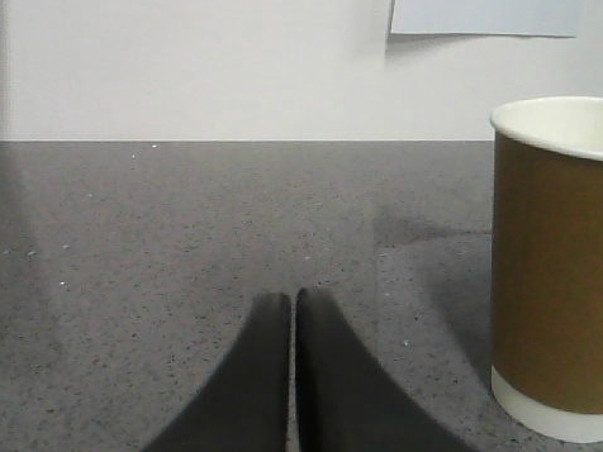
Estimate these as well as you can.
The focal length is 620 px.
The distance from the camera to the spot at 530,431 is 27.8 cm.
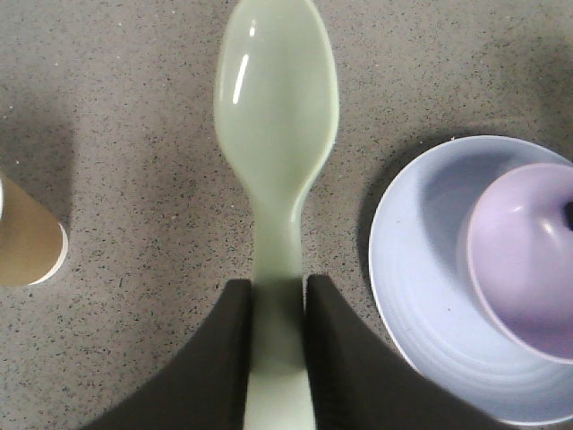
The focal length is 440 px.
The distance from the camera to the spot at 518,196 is 34.9 cm.
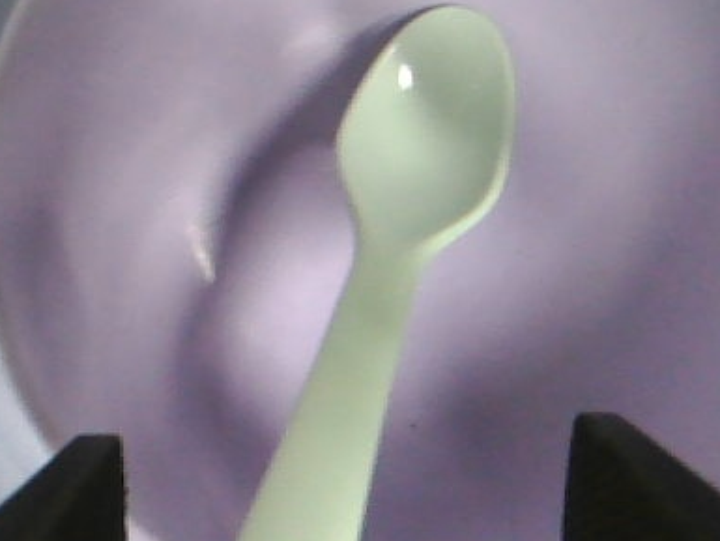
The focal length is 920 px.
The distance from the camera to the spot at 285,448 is 14.9 cm.
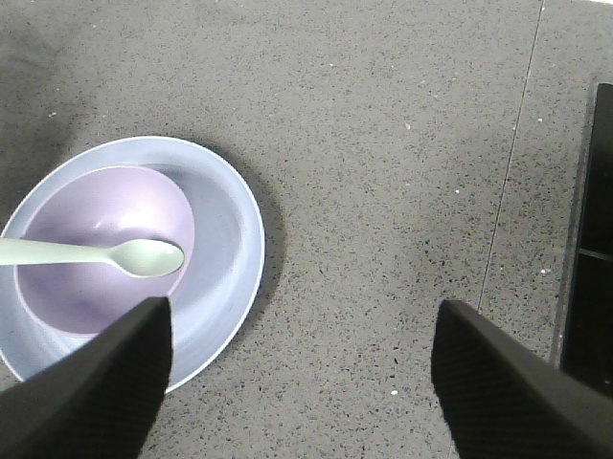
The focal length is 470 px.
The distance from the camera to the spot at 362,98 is 45.3 cm.
